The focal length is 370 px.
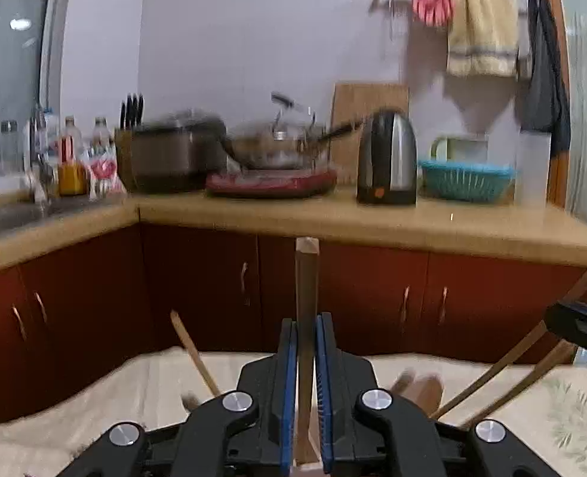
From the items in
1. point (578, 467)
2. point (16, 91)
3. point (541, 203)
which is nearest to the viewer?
point (578, 467)

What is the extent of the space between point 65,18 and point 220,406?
1595 millimetres

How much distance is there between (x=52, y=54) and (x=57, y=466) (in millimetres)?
1461

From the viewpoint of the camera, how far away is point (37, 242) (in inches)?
24.31

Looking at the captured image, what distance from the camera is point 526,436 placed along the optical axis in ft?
1.16

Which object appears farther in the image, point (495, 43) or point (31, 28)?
point (31, 28)

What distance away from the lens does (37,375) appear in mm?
601

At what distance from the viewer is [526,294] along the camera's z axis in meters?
0.61

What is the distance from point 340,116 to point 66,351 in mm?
1071

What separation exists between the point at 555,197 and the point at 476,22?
615mm

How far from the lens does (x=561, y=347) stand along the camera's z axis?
7.75 inches

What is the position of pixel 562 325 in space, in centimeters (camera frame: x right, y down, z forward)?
(14.3, 4.7, 15.2)

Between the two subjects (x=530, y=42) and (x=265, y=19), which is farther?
(x=265, y=19)

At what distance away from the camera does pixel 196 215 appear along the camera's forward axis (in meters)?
0.84

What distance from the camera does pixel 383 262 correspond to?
69.6cm

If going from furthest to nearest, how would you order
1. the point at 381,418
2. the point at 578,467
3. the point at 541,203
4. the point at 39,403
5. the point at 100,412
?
the point at 541,203 > the point at 39,403 > the point at 100,412 > the point at 578,467 > the point at 381,418

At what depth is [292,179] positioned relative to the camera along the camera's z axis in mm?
899

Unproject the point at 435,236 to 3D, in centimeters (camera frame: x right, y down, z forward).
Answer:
(26.1, -0.3, 64.0)

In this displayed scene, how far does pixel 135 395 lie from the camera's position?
48.9 centimetres

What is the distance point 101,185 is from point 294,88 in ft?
2.46

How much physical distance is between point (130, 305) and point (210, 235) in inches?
12.49

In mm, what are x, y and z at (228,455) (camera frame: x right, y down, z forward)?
(-14, 45, 66)

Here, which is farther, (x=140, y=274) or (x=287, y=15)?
(x=287, y=15)
